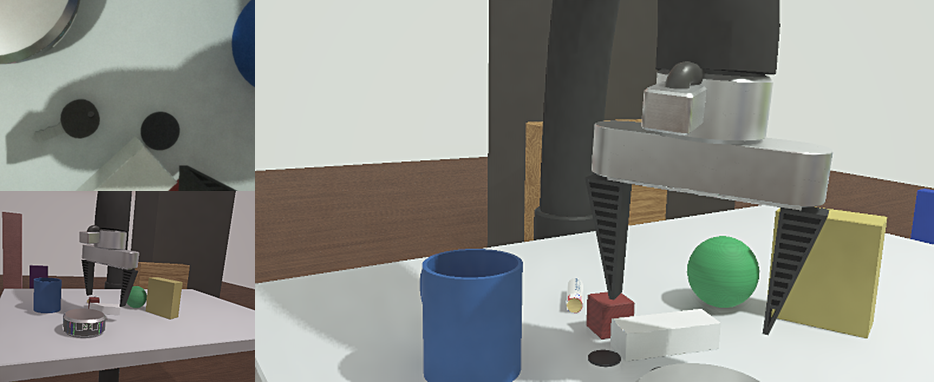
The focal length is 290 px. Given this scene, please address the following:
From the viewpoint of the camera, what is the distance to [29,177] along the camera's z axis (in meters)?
0.17

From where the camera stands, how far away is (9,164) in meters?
0.17

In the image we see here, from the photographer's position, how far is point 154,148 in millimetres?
181

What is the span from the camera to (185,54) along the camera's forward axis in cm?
17.9

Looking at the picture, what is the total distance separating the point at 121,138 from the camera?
0.586 feet

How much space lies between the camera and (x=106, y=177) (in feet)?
0.52

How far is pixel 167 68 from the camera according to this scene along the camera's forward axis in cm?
17.9

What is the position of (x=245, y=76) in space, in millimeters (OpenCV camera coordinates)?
(70, -12, 184)

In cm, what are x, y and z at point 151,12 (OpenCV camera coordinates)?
(1.4, -4.8, 17.3)

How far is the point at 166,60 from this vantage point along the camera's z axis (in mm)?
178

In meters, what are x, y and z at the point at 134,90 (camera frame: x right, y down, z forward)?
(0.004, -0.003, 0.177)

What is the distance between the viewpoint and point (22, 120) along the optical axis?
16.7 cm
